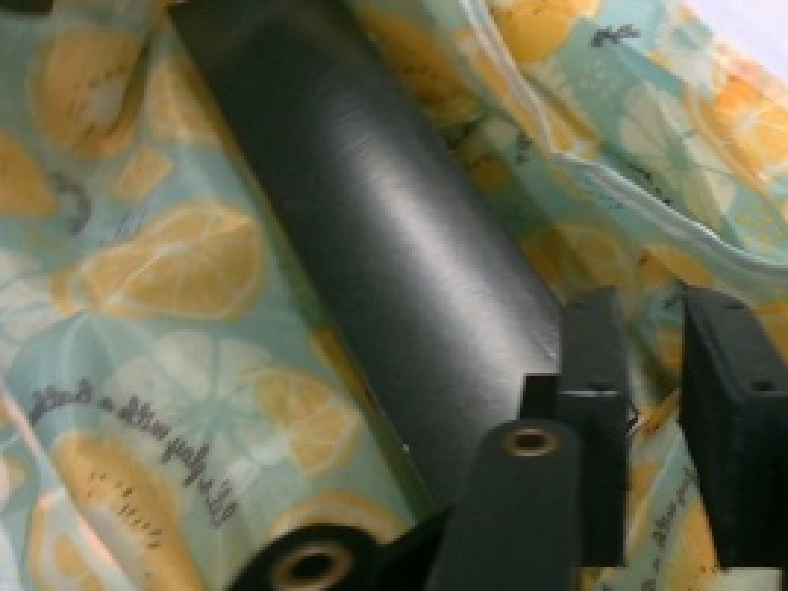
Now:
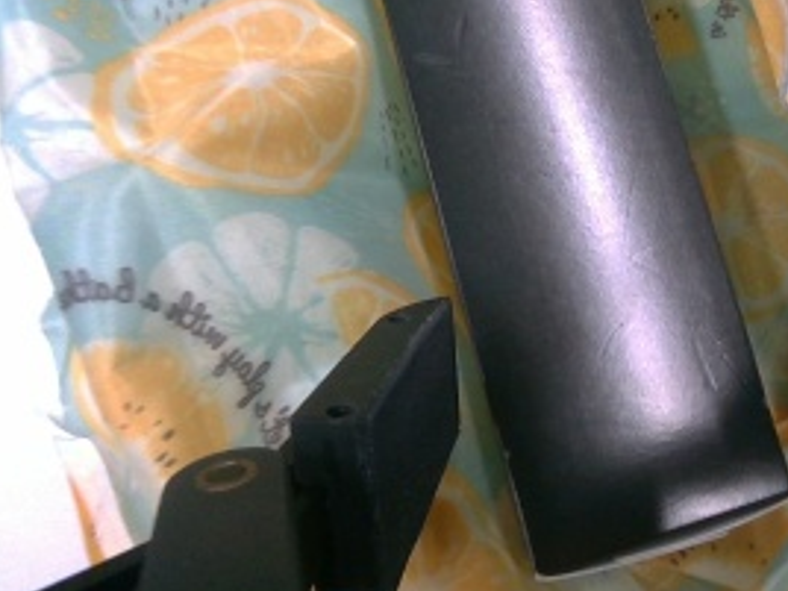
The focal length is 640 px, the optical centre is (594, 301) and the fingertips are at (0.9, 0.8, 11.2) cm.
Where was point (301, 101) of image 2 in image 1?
[212, 259]
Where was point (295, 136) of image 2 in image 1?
[210, 284]
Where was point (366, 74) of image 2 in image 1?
[259, 239]
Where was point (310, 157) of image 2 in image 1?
[224, 299]
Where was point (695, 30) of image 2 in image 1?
[504, 163]
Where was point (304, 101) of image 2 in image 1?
[214, 259]
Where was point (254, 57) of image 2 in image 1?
[173, 241]
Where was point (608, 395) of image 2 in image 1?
[474, 384]
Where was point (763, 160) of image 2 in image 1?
[579, 231]
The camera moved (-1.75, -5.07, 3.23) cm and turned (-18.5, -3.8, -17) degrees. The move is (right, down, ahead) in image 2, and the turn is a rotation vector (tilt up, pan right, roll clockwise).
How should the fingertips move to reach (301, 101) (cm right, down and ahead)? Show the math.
Same point in image 1: (212, 259)
Lens distortion: small
With the camera's turn undone = (212, 259) rotated by (18.5, 3.8, 17) degrees = (293, -68)
Shift in y = -68 − 101 = -169 px
Pixels from centre = -68 − 301 = -369 px
Depth = (focal length × move down − pixels from centre × move ahead) ÷ shift = (640 × (-5.07) − (-369) × 3.23) ÷ (-169) = (-3244.8 − (-1191.87)) ÷ (-169) = -2052.93 ÷ (-169) = 12.1 cm
Right of the camera = (x − centre x) × depth ÷ focal length = (301 − 594) × 12.1 ÷ 640 = -5.5 cm
Down from the camera = (y − centre y) × depth ÷ focal length = (101 − 301) × 12.1 ÷ 640 = -3.8 cm
From the fingertips = (right, down, depth) − fingertips = (-5.5, -3.8, 12.1) − (0.9, 0.8, 11.2) = (-6.4, -4.6, 0.9) cm
Between the fingers? no
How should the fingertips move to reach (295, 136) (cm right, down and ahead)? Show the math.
Same point in image 1: (210, 284)
Lens distortion: small
With the camera's turn undone = (210, 284) rotated by (18.5, 3.8, 17) degrees = (288, -40)
Shift in y = -40 − 136 = -176 px
Pixels from centre = -40 − 301 = -341 px
Depth = (focal length × move down − pixels from centre × move ahead) ÷ shift = (640 × (-5.07) − (-341) × 3.23) ÷ (-176) = (-3244.8 − (-1101.43)) ÷ (-176) = -2143.37 ÷ (-176) = 12.2 cm
Right of the camera = (x − centre x) × depth ÷ focal length = (295 − 594) × 12.2 ÷ 640 = -5.7 cm
Down from the camera = (y − centre y) × depth ÷ focal length = (136 − 301) × 12.2 ÷ 640 = -3.1 cm
From the fingertips = (right, down, depth) − fingertips = (-5.7, -3.1, 12.2) − (0.9, 0.8, 11.2) = (-6.6, -3.9, 1.0) cm
Between the fingers? no
